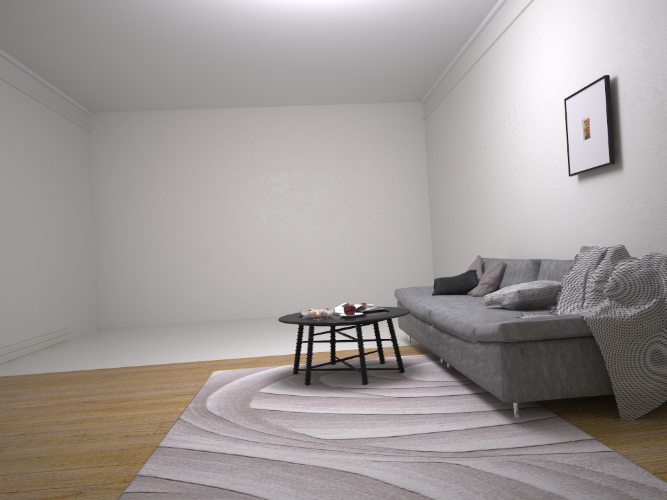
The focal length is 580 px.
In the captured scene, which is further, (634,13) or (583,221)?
(583,221)

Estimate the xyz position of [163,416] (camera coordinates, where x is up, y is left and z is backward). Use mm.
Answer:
(-954, 1108, -3319)

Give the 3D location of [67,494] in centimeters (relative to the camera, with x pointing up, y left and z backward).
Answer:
(-95, 112, -224)

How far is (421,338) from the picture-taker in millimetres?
4609

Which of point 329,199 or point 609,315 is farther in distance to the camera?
point 329,199

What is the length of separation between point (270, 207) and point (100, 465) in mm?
6499

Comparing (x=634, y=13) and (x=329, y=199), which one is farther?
(x=329, y=199)

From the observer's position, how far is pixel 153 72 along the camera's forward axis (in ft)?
22.9

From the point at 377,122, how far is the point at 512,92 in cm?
380

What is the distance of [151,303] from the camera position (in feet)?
28.4

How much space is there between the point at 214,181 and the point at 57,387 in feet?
16.0

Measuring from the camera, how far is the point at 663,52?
3.22 meters

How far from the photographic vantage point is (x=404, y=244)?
904cm

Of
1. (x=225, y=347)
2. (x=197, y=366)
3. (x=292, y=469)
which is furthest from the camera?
(x=225, y=347)

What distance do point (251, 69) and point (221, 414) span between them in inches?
197

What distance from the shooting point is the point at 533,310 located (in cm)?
359

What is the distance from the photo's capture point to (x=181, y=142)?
8719mm

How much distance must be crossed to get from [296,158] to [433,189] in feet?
7.08

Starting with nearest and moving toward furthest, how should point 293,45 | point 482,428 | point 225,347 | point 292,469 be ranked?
point 292,469 < point 482,428 < point 225,347 < point 293,45

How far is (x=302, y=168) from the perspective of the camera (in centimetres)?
890

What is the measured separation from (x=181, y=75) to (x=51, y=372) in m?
3.91

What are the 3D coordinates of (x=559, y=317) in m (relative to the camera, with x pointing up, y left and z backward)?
(-0.32, -0.99, -2.80)

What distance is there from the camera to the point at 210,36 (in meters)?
5.96
